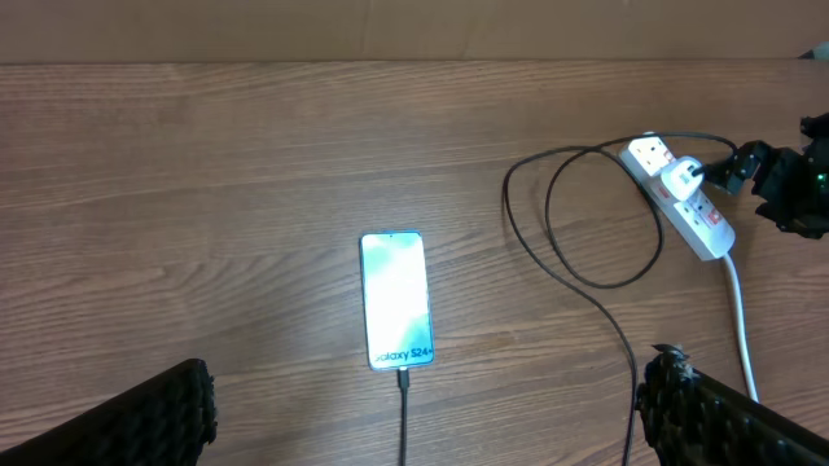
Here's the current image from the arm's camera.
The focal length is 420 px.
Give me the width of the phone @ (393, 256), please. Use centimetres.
7.5 centimeters

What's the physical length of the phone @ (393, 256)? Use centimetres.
15.7 centimeters

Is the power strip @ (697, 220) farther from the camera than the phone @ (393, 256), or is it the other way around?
the power strip

